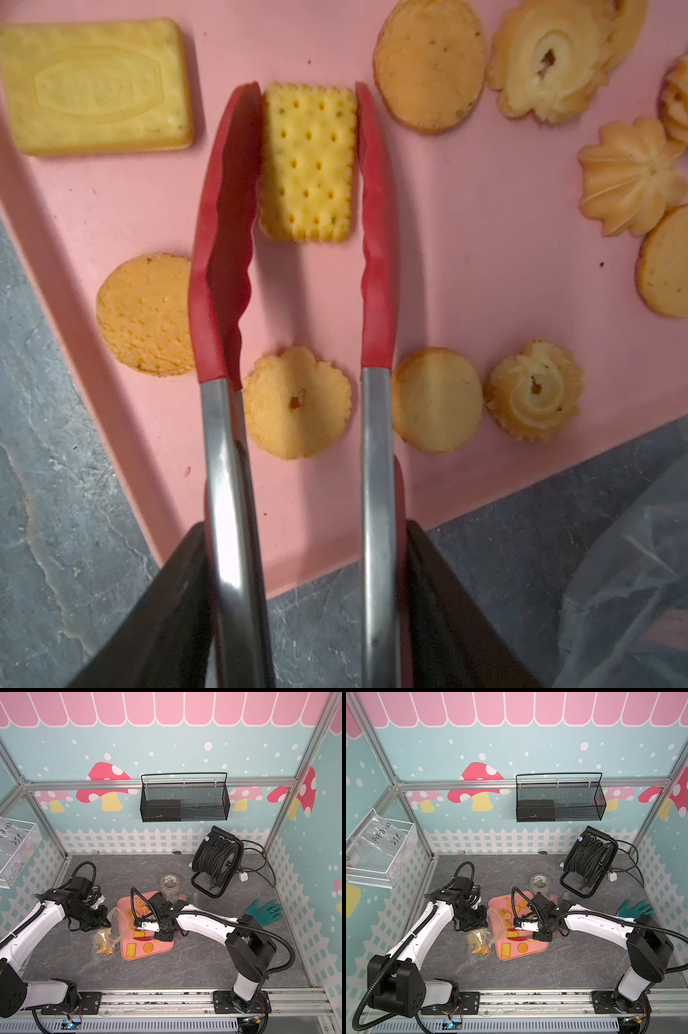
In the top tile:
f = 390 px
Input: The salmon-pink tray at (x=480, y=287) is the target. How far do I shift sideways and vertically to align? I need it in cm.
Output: right by 6.9 cm / up by 3.4 cm
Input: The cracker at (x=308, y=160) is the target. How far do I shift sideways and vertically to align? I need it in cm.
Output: left by 0.1 cm / up by 7.9 cm
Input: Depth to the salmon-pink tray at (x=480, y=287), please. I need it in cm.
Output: 15.5 cm
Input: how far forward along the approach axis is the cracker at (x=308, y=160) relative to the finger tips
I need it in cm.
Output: 7.3 cm
